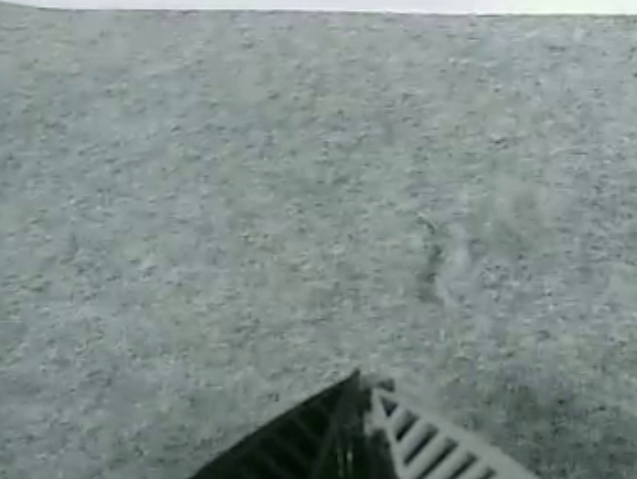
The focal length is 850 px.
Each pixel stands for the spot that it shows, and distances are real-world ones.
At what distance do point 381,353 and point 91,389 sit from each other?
8.3cm

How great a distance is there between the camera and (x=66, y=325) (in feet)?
0.886

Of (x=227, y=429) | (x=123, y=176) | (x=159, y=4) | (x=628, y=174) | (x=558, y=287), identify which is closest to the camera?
(x=227, y=429)

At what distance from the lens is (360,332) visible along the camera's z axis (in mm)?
253

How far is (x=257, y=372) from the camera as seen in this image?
24.6 cm

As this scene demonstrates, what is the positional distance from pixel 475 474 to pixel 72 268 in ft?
0.693

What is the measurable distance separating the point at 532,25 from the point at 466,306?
184 mm

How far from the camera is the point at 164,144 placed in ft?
1.121

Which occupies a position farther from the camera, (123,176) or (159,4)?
(159,4)

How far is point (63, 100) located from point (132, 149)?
0.053 m

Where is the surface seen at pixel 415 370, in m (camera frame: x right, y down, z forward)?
(0.027, 0.037, 0.239)

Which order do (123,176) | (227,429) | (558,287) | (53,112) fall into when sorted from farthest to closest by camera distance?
1. (53,112)
2. (123,176)
3. (558,287)
4. (227,429)

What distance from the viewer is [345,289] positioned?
0.268m

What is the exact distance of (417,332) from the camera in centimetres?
25.0

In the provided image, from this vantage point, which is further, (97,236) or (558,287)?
(97,236)

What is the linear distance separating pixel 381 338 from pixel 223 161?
0.369 ft

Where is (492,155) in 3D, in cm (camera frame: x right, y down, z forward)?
(6.5, -3.1, 31.3)

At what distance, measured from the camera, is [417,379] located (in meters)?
0.236

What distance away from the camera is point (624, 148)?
0.308 meters

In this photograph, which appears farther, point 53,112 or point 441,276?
point 53,112

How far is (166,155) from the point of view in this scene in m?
0.335

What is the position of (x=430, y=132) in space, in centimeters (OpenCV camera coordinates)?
(4.3, -4.1, 32.9)

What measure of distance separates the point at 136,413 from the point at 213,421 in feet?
0.073
